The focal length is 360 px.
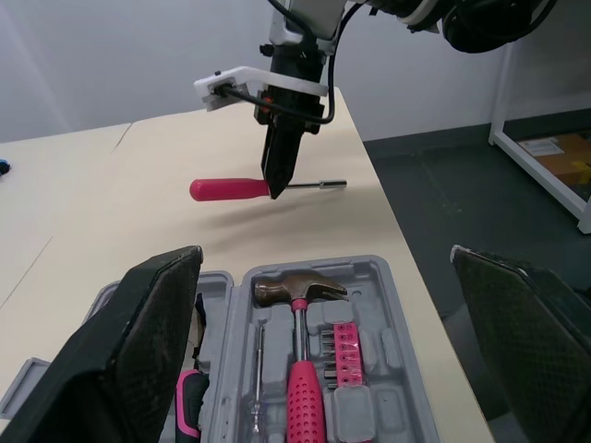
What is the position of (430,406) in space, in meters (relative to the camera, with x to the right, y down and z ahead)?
(0.077, 0.107, 0.208)

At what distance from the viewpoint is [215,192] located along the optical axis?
0.332 meters

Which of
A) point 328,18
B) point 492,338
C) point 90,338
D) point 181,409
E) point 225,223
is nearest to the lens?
point 90,338

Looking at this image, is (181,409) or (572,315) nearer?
(572,315)

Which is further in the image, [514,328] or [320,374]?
[320,374]

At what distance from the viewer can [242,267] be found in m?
0.333

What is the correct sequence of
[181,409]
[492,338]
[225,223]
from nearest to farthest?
[492,338]
[181,409]
[225,223]

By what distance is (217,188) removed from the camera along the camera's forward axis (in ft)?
1.092

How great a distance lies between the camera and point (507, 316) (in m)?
0.076

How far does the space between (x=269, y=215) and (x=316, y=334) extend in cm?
16.1

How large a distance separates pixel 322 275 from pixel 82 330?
24.6cm

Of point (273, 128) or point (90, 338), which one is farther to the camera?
point (273, 128)

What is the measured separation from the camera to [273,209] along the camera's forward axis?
39.5 cm

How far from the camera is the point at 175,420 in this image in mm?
218

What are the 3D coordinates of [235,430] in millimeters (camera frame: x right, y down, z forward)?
(-35, 120, 207)

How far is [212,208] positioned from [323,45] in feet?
0.687

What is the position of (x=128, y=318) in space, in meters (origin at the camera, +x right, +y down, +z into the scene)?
(-0.029, 0.017, 0.062)

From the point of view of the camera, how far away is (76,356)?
0.183 feet

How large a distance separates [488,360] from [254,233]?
299mm

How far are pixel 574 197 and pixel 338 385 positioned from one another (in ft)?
4.749

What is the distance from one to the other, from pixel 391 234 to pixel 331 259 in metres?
0.075

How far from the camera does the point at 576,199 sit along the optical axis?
1272 millimetres

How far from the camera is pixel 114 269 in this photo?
35.7 cm
